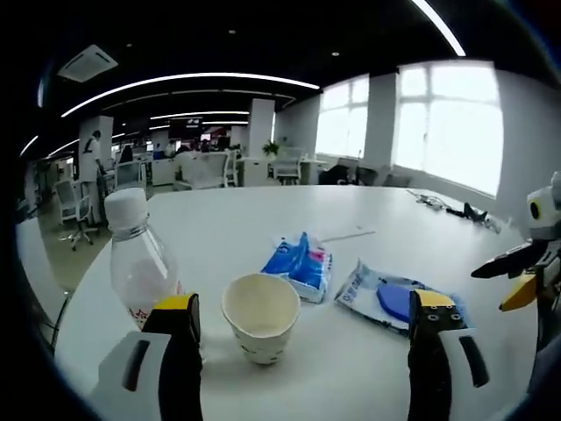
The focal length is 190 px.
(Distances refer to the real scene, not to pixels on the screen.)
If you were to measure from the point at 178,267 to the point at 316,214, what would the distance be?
0.435 meters

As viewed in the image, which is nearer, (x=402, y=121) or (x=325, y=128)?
(x=402, y=121)

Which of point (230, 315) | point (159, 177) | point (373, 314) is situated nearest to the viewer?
point (230, 315)

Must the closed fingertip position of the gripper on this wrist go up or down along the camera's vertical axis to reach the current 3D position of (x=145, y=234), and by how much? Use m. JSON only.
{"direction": "up", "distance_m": 0.039}

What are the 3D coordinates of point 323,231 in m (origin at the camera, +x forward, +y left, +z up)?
(0.475, -0.063, -0.040)

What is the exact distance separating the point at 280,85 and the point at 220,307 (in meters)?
5.543

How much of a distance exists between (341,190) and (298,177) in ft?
8.009

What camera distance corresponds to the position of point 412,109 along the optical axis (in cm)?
204.8

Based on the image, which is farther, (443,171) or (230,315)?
(443,171)

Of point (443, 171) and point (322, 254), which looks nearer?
point (322, 254)

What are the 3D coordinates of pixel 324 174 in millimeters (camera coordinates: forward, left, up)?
(2749, -396, 640)

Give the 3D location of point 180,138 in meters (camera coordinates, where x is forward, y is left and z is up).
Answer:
(2.437, 1.980, 1.306)

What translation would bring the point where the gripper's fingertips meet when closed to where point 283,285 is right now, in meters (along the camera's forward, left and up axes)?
(0.043, 0.012, -0.015)

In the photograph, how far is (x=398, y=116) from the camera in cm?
228.8

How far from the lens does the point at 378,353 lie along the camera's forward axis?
6.23 inches

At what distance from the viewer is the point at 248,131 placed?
5086 mm

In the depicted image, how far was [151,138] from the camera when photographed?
3639 mm

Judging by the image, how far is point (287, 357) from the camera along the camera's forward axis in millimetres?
159

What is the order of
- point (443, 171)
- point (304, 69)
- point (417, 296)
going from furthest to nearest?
point (304, 69)
point (443, 171)
point (417, 296)

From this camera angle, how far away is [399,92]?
2151 millimetres

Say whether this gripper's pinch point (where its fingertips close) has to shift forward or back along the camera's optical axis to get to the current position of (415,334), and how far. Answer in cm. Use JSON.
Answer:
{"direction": "back", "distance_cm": 6.0}

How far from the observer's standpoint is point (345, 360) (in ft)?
0.505

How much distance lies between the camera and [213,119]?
16.341ft

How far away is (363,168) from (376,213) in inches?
86.05

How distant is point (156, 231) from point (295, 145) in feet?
17.637

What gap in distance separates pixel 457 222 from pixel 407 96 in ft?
8.296

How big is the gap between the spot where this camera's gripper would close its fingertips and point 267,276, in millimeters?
56
